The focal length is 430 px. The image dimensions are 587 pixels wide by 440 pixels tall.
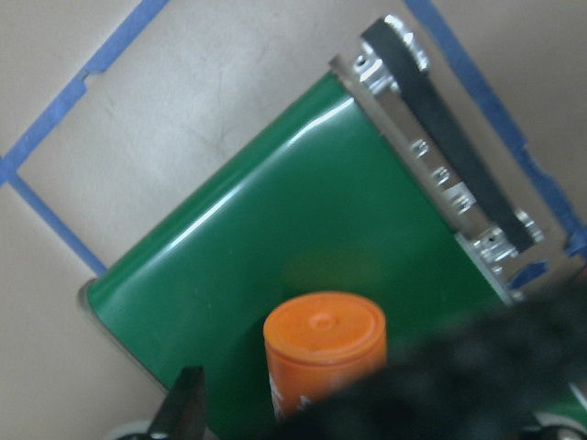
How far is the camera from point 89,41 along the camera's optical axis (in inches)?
9.77

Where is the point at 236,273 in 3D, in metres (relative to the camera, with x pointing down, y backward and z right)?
(0.022, -0.183, -0.026)

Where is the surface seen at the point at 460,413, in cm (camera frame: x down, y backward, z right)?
(5.5, -12.1, 4.7)

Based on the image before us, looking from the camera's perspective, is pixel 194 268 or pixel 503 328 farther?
pixel 194 268

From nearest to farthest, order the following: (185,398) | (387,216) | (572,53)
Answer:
(185,398), (387,216), (572,53)

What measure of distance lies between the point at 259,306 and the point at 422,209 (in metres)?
0.082

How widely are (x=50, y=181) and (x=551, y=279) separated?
0.325 meters

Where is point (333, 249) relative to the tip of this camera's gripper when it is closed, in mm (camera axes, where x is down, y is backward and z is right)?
(-45, -21, 4)

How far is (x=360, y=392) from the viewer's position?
0.437 feet

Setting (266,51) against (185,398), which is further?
(266,51)

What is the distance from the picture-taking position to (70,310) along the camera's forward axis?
1.000ft

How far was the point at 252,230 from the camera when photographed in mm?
179

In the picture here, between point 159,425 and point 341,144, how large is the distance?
4.57 inches

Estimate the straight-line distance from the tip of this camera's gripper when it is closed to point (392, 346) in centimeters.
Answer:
4.4

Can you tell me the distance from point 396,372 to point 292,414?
0.126ft

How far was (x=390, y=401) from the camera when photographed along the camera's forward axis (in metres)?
0.127

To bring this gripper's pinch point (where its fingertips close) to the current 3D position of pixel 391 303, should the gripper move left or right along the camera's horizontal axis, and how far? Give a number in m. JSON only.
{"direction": "right", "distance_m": 0.030}

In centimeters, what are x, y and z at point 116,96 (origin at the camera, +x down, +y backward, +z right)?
(-7.5, -25.6, -10.8)

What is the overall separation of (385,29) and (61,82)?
192 millimetres

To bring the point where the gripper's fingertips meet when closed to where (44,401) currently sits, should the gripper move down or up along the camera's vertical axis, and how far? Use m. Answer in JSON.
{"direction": "down", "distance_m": 0.083}

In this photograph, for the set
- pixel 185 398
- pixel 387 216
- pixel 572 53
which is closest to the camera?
pixel 185 398

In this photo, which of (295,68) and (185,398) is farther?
(295,68)

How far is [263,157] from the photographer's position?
17.2 centimetres

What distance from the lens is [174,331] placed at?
0.621 feet

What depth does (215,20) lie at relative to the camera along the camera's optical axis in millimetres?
239

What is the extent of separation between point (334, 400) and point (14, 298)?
10.84 inches

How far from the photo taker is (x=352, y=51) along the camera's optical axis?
0.237 metres
